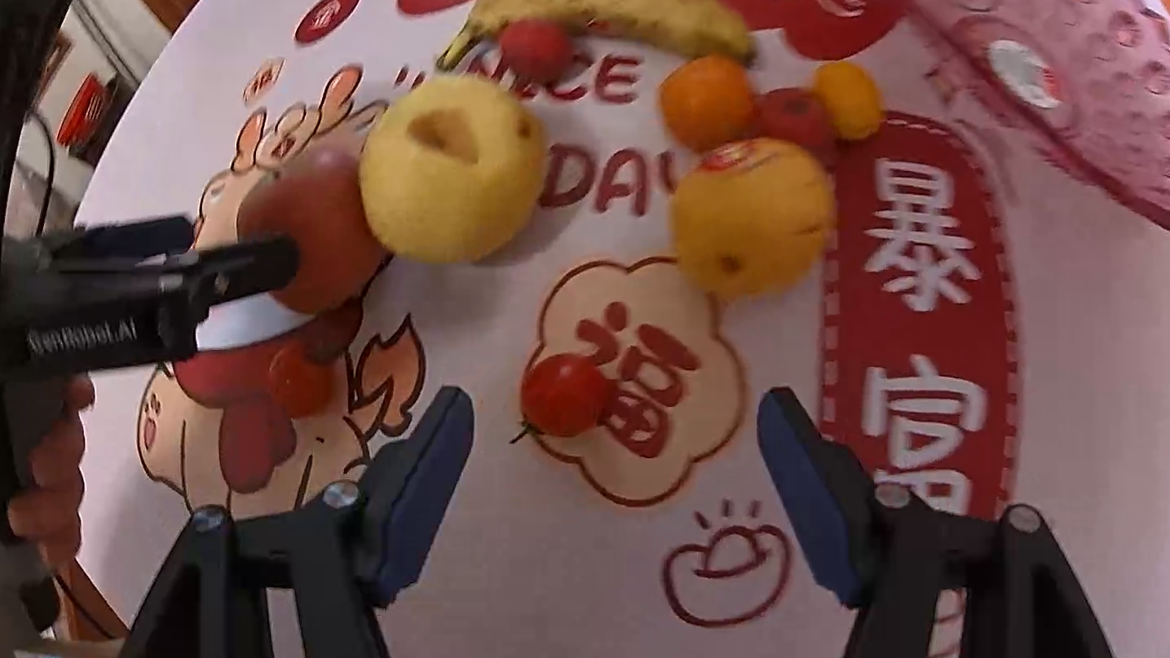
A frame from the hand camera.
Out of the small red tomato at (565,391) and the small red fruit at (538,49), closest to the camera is the small red tomato.
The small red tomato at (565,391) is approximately 0.03 m in width.
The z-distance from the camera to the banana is 0.20 m.
